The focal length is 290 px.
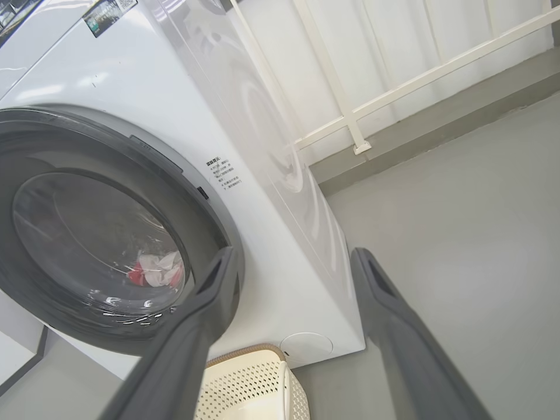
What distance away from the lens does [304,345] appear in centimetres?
55.9

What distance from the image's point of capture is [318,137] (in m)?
1.139

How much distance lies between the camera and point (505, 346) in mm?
450

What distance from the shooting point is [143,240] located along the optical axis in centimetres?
56.4

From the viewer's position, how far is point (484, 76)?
3.604 ft

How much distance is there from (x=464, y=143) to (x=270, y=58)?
29.75 inches

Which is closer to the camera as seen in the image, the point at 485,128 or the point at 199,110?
the point at 199,110

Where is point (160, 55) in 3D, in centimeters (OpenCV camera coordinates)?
(-13.4, -17.3, 31.5)

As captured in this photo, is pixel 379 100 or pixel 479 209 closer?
pixel 479 209

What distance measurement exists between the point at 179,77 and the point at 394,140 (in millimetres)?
969

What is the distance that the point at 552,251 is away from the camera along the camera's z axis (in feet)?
1.710

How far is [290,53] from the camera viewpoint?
3.455 ft

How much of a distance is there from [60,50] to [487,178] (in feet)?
3.089

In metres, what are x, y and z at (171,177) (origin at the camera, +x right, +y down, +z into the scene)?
(-0.128, -0.039, 0.339)

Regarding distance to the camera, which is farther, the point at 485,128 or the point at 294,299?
the point at 485,128

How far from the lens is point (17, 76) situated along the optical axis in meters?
0.335

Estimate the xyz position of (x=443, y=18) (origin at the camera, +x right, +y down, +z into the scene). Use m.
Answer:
(0.587, -0.691, 0.991)

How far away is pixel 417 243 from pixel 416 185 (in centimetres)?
27.0

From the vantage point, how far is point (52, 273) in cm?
51.6

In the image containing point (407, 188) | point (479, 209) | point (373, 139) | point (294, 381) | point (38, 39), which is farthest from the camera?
point (373, 139)

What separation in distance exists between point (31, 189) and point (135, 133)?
232 millimetres

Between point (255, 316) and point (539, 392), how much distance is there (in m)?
0.443

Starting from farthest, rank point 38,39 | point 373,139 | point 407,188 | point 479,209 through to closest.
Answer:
point 373,139
point 407,188
point 479,209
point 38,39
